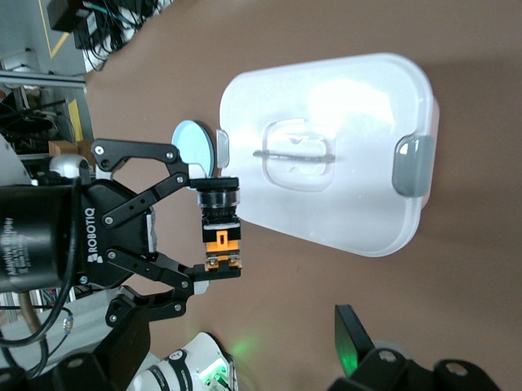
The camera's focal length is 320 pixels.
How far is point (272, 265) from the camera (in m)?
0.714
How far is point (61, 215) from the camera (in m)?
0.218
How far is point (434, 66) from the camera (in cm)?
43.6
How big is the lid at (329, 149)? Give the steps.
Physical size ≈ 23.6 cm
Edge pixels: (329, 59), (329, 246)
Size in pixels = 246 - 59 = 187 px
